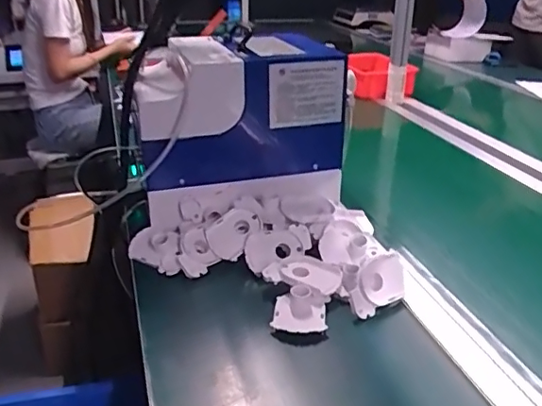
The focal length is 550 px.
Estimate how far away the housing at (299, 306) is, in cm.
70.9
